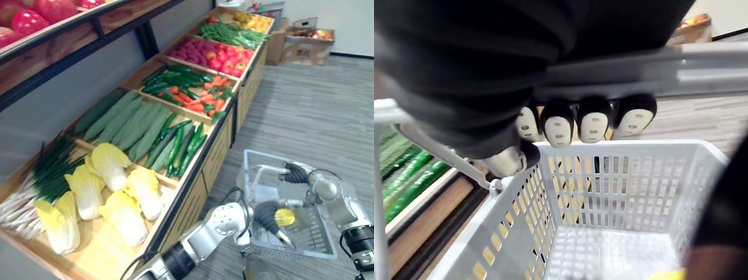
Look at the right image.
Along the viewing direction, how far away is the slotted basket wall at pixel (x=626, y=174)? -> Approx. 28.4 centimetres.
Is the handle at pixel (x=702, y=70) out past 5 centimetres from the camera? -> Yes.
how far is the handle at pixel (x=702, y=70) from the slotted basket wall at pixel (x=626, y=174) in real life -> Approx. 23.6 centimetres.
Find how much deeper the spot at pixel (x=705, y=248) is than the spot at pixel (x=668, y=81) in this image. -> Approx. 12.7 centimetres.
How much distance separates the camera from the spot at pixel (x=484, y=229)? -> Approx. 17.3 centimetres.
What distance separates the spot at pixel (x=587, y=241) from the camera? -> Approx. 33.2 centimetres.
